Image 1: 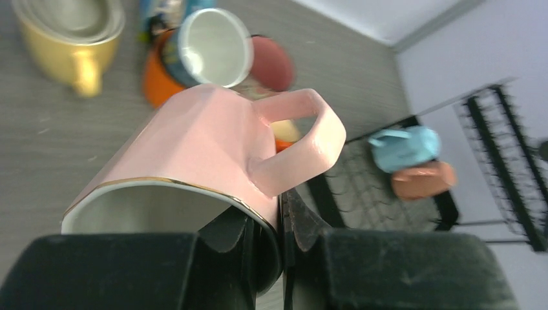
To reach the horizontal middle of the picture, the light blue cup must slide left.
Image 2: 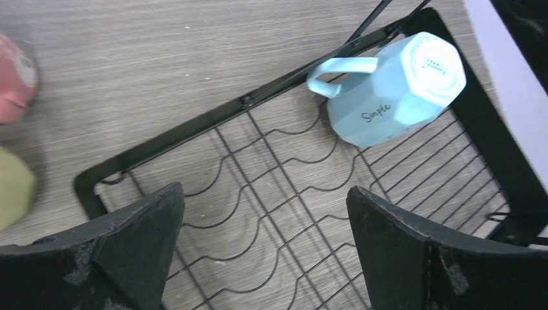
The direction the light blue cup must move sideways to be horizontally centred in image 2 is left.
